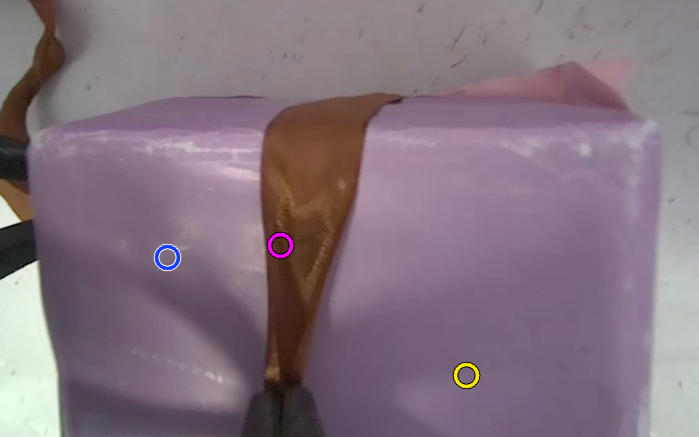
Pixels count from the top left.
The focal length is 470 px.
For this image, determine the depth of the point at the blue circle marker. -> 0.103m
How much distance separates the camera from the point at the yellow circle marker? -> 0.098m
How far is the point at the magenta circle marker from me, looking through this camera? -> 0.096m
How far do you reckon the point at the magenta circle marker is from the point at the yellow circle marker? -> 0.042m
